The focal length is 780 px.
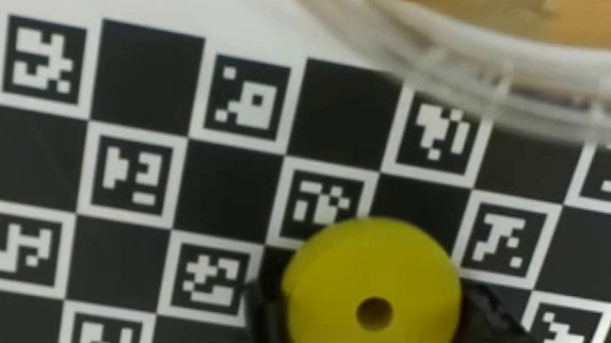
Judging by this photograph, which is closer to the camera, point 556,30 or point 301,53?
point 301,53

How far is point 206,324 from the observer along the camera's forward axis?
16.8 centimetres

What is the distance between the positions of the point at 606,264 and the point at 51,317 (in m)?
0.120

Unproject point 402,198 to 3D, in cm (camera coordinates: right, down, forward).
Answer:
(2.0, 0.6, 16.5)

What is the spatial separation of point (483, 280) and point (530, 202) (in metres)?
0.019

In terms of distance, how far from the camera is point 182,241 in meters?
0.162

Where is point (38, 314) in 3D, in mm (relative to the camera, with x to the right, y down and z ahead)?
(-58, 31, 163)

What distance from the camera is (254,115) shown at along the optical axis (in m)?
0.156

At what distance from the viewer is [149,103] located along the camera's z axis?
0.502ft

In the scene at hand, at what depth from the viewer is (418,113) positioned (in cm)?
16.0

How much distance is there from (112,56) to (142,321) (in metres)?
0.057

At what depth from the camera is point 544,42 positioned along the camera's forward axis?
0.169 m

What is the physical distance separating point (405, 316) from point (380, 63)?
0.169ft

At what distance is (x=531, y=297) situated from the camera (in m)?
0.175

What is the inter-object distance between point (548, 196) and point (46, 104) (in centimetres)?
10.4

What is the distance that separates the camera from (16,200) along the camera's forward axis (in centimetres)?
15.5

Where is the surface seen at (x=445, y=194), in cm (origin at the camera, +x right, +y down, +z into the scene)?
(2.9, 0.5, 16.6)

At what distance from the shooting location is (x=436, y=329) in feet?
0.533

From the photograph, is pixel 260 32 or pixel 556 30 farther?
pixel 556 30

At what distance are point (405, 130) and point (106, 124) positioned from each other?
60 millimetres
